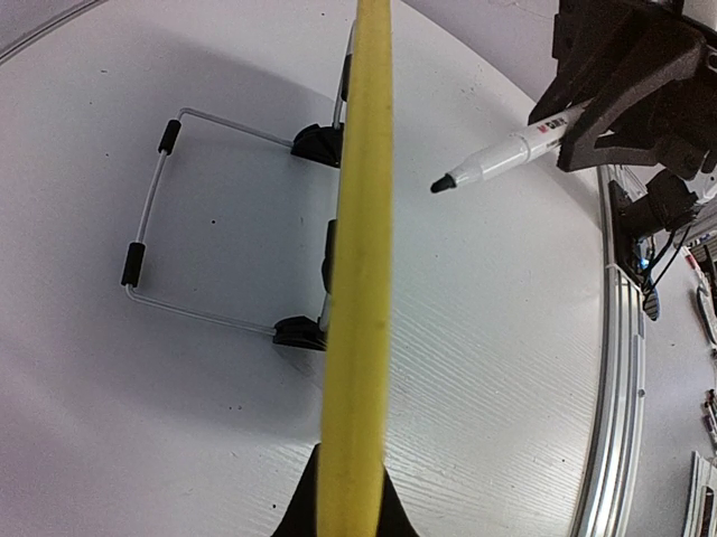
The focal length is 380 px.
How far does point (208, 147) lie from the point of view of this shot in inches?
10.9in.
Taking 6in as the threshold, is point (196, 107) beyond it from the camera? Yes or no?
Yes.
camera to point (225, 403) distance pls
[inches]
8.4in.
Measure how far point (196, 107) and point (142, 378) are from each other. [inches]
8.6in.
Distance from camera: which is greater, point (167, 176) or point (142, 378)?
Point (167, 176).
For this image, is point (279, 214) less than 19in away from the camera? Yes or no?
Yes.
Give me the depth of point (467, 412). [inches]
11.0in.
